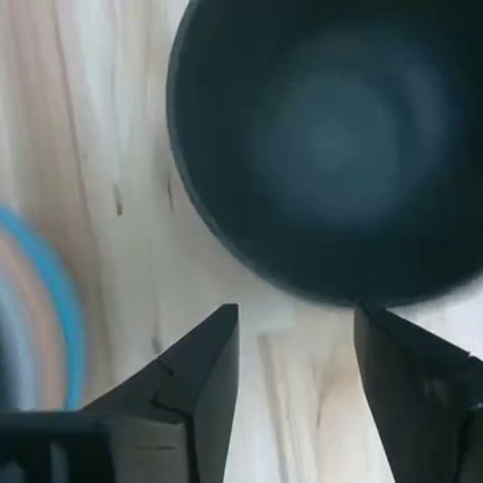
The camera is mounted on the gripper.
The gripper-frame move from the fingertips to the black bowl at (368, 112) is two inches to the right, two inches up and five inches forward.
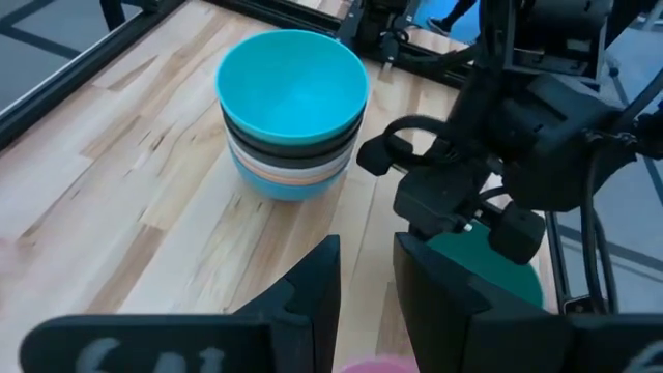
The gripper-frame move from the fingertips to the cyan-blue bowl at (291, 76) is two inches to the left, two inches up and twelve inches forward.
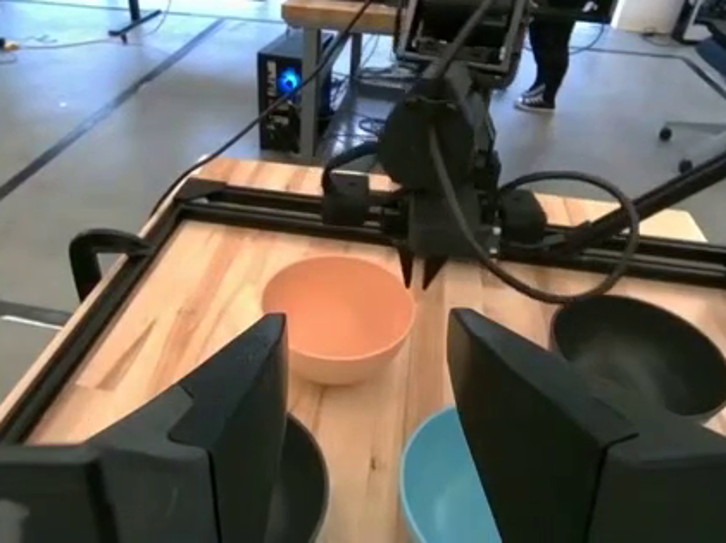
The gripper-frame move from the fingertips to the cyan-blue bowl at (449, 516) is four inches to the right, eleven inches down and nine inches forward.
